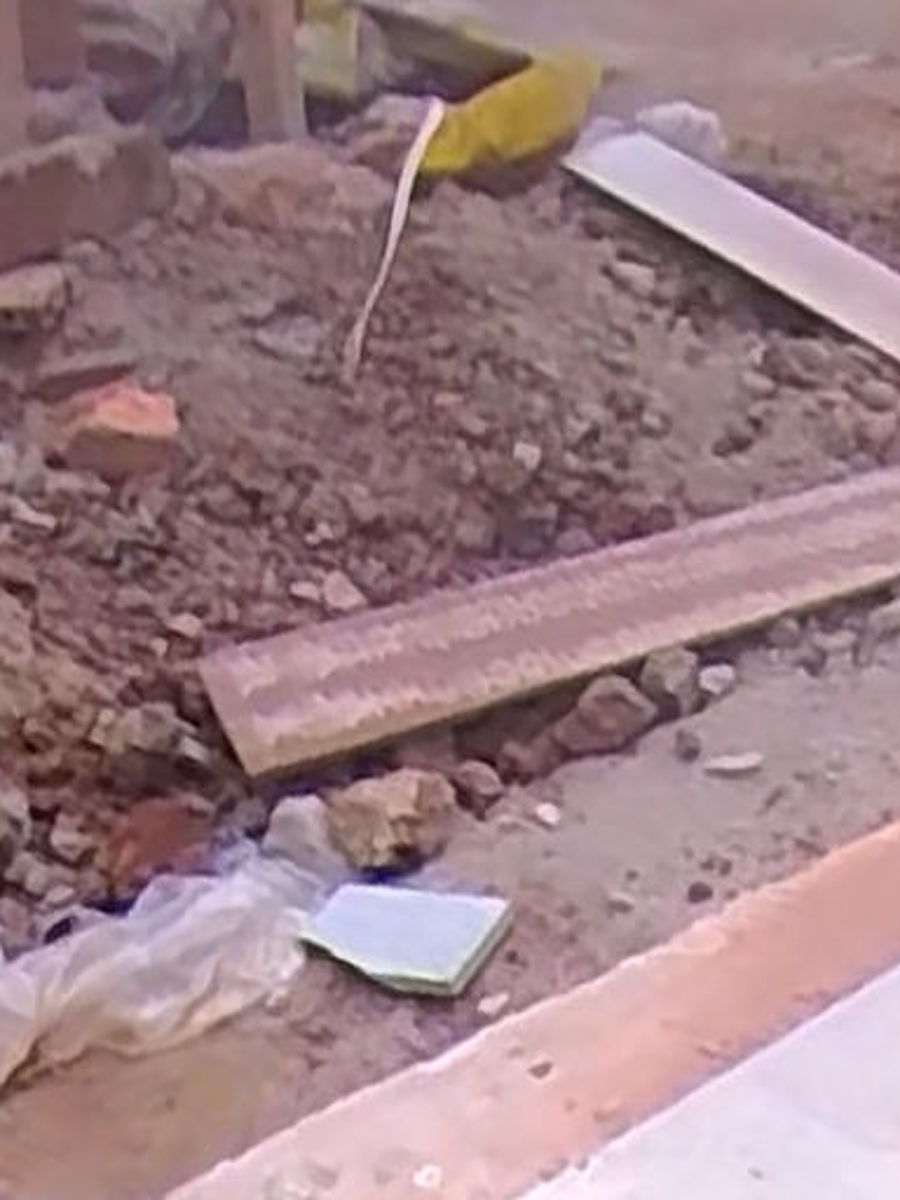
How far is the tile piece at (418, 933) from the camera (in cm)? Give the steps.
Edges: (300, 928), (495, 948)
Actual span ≈ 9.8 cm
Apparent span = √((495 - 300)² + (948 - 928)²) = 196 px
Focal length ≈ 1850 px
Depth = focal length × actual span / apparent span = 1850 × 9.8 / 196 = 92.5 cm
